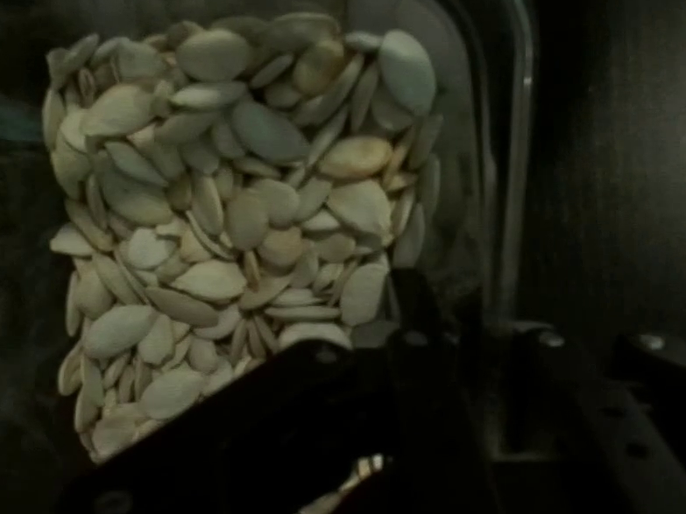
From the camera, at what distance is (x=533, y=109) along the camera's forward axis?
0.216 metres

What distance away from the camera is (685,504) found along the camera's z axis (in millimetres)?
79

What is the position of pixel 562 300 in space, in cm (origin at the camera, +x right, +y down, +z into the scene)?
(7.7, 1.5, 23.2)

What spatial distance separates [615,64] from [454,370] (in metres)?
0.140

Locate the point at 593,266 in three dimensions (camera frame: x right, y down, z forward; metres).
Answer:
(0.086, 0.003, 0.227)

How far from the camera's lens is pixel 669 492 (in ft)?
0.270

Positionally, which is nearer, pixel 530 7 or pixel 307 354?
pixel 307 354

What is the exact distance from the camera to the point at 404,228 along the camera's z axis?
0.186 m

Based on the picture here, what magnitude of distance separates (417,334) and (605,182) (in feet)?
0.395

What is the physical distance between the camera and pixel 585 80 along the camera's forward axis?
0.694 feet

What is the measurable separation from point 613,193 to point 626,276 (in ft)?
0.096

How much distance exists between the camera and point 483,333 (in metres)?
0.139

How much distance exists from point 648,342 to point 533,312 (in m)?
0.108

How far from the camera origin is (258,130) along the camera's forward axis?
17.7 cm

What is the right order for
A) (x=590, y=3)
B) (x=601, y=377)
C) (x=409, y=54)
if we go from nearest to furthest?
(x=601, y=377), (x=409, y=54), (x=590, y=3)

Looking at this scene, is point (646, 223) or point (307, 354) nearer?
point (307, 354)

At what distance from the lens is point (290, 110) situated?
178mm
